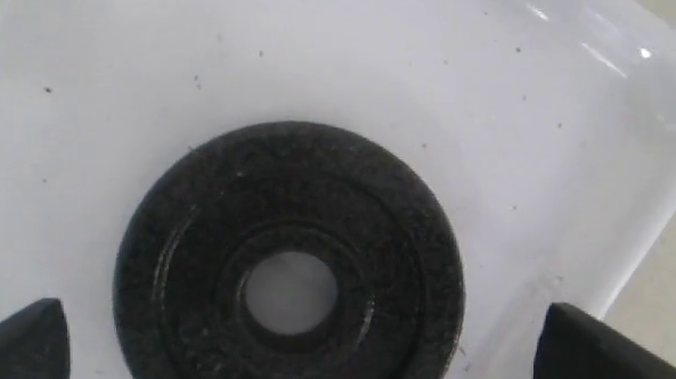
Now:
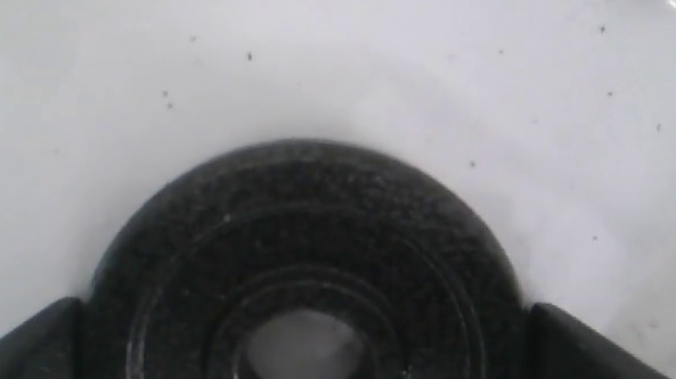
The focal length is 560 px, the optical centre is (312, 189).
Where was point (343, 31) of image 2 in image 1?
[333, 43]
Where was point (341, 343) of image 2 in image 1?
[319, 289]
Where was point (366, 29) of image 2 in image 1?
[350, 42]
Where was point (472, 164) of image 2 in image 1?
[426, 150]
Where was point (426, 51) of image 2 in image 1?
[394, 62]
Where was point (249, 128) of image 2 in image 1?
[257, 112]
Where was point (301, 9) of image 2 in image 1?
[303, 25]
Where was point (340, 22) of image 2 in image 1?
[331, 36]
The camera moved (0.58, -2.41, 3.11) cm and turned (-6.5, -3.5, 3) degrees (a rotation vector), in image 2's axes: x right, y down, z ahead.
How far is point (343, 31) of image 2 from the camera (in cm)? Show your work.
Same point in image 1: (333, 43)
Lens distortion: small
Corrected for the turn = (333, 43) rotated by (6.5, 3.5, -3) degrees = (359, -30)
Shift in y = -30 - 31 = -61 px
Pixels from centre = -30 - 189 = -219 px
Depth = (focal length × move down - pixels from centre × move ahead) / shift = (560 × (-2.41) - (-219) × 3.11) / (-61) = (-1349.6 - (-681.09)) / (-61) = -668.51 / (-61) = 11.0 cm
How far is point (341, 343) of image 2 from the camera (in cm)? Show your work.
Same point in image 1: (319, 289)
Lens distortion: small
Corrected for the turn = (319, 289) rotated by (6.5, 3.5, -3) degrees = (356, 223)
Shift in y = 223 - 343 = -120 px
Pixels from centre = 223 - 189 = 34 px
Depth = (focal length × move down - pixels from centre × move ahead) / shift = (560 × (-2.41) - 34 × 3.11) / (-120) = (-1349.6 - 105.74) / (-120) = -1455.34 / (-120) = 12.1 cm
